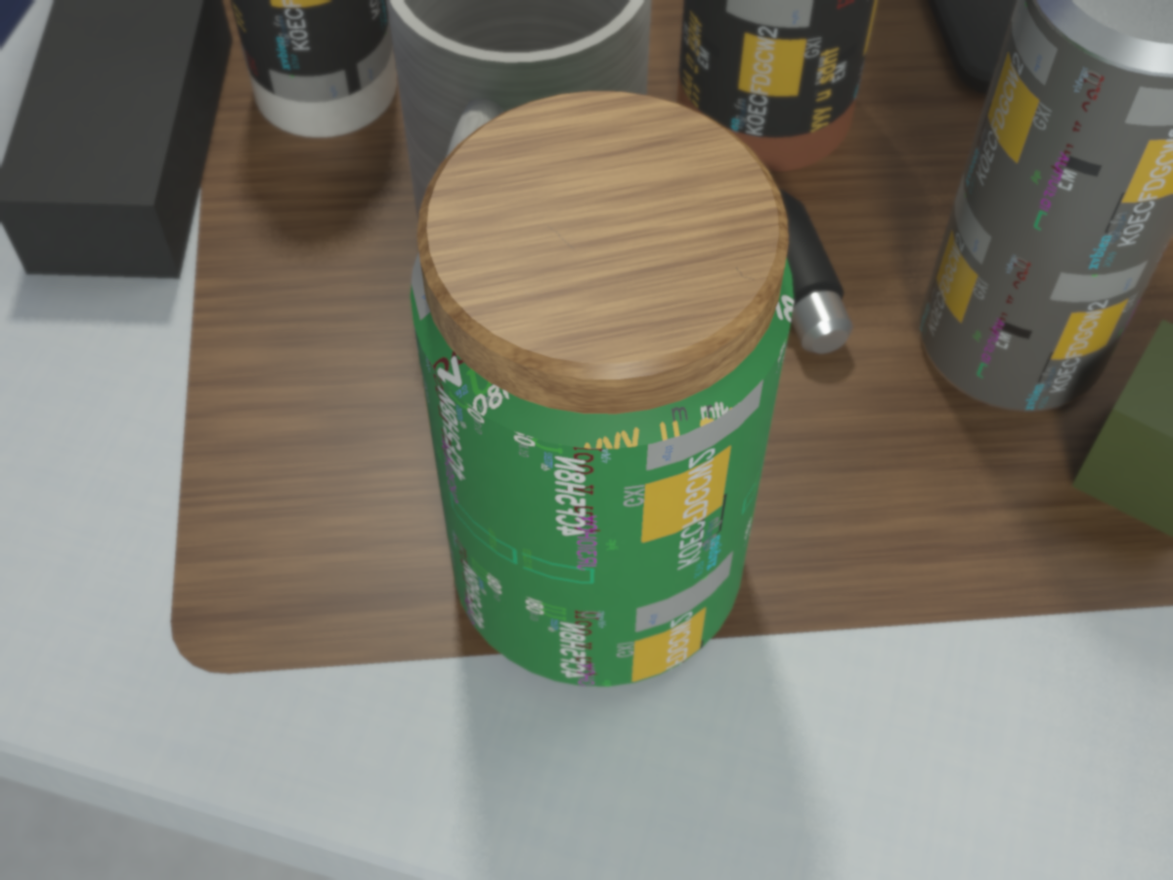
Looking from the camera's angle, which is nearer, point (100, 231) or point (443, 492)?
point (443, 492)

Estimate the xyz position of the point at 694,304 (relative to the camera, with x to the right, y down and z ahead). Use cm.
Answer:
(1.9, -2.4, 27.3)

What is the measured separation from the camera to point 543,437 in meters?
0.281

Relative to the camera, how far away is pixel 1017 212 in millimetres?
361

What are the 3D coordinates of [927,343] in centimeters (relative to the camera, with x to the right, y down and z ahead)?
(9.5, -2.7, 42.7)

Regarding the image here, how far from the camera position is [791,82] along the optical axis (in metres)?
0.438

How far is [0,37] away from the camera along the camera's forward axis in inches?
38.37

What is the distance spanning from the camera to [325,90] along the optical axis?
1.512 ft

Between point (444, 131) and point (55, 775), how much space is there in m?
0.188

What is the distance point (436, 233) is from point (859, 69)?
216 mm

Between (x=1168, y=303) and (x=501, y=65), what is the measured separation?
0.210 meters

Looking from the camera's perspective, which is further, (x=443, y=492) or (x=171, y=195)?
(x=171, y=195)

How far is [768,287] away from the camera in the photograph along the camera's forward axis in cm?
27.6

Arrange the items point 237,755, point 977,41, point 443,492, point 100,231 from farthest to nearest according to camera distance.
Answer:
1. point 977,41
2. point 100,231
3. point 237,755
4. point 443,492

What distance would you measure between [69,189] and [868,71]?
0.248 m

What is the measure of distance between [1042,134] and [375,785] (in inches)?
8.47

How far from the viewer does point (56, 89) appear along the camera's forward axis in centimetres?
44.3

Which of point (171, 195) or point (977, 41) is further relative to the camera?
point (977, 41)

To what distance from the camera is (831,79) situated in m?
0.442

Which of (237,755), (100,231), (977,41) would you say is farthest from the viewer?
(977,41)

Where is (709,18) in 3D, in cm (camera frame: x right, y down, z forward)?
(3.4, -11.8, 43.1)

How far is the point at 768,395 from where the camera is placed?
11.82 inches

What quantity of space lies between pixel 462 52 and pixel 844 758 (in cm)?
19.2
